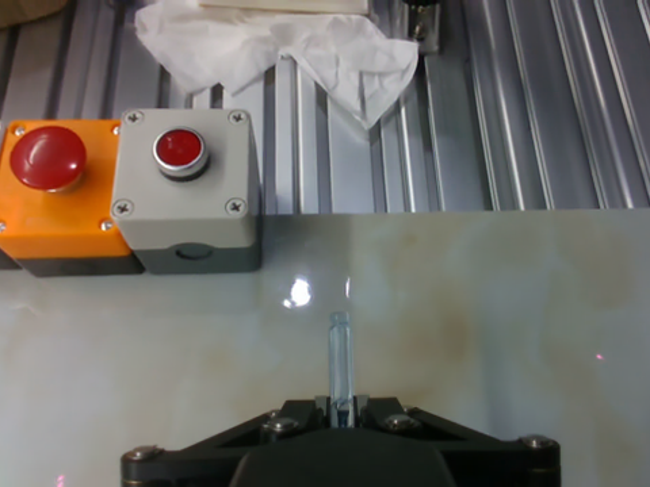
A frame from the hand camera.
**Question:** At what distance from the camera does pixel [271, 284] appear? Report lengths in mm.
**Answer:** 409

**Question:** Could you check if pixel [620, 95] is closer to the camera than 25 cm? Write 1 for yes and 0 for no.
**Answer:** 0

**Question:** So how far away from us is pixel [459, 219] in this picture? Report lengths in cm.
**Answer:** 43.1

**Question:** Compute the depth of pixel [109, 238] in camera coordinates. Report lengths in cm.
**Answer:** 35.8

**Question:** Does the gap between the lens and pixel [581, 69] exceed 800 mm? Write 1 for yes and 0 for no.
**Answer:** 0

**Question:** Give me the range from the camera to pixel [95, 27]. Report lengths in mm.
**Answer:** 495

